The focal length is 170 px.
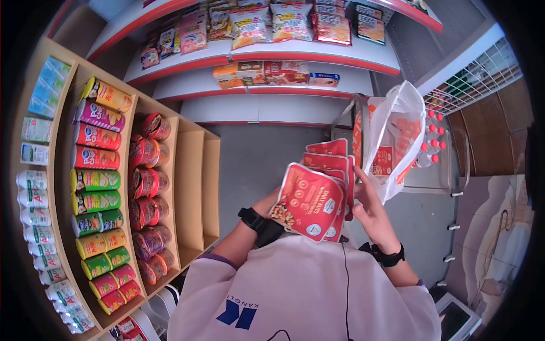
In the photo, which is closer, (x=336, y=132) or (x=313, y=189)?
(x=313, y=189)

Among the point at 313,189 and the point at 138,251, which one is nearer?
the point at 313,189

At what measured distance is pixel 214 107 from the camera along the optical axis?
4.161ft

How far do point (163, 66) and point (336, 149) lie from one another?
81.8 cm

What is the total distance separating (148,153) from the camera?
0.59m

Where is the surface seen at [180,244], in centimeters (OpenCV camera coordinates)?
(-61.6, 51.1, 95.6)

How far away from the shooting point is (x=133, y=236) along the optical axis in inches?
21.39

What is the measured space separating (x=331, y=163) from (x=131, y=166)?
2.402 feet

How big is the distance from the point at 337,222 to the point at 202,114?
1.35 m

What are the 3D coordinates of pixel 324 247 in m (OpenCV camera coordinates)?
(0.099, 0.155, 0.299)

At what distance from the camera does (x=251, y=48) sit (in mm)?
547

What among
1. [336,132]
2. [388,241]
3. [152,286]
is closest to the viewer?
[388,241]

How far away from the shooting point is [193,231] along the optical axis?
99.0cm

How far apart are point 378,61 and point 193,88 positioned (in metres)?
0.95

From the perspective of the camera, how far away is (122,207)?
43.3 cm

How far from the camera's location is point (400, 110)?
0.48 meters

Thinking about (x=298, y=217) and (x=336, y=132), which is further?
(x=336, y=132)

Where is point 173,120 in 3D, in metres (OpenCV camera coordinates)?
(-0.499, -0.231, 0.747)

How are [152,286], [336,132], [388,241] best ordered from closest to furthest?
1. [388,241]
2. [152,286]
3. [336,132]

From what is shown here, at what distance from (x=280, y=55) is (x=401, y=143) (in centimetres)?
67.7

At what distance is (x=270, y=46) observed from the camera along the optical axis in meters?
0.54

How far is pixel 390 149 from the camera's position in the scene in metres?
0.62

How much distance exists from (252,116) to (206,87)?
1.508 ft
